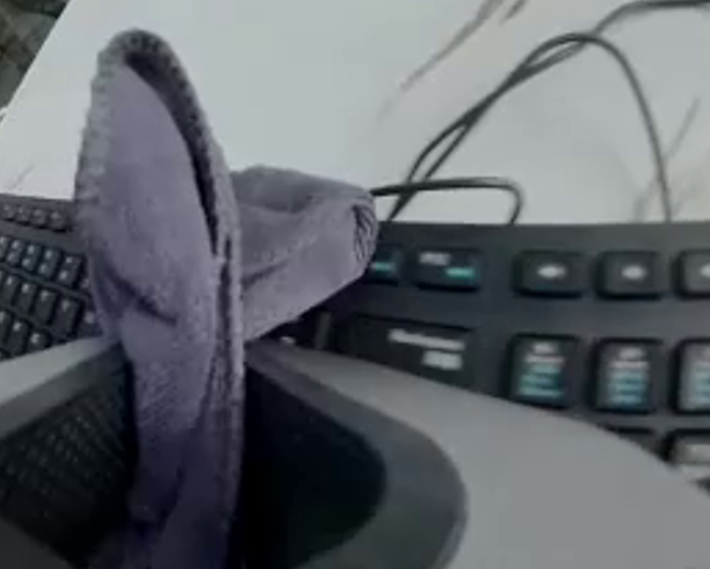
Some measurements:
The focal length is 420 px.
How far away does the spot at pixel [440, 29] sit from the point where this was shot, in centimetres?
Maybe 16.1 centimetres.

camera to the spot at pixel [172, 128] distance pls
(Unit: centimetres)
Maybe 8.1 centimetres.

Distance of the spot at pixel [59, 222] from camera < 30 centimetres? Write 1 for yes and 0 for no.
1

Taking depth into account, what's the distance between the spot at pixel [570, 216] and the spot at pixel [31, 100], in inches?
roughly 16.0 inches

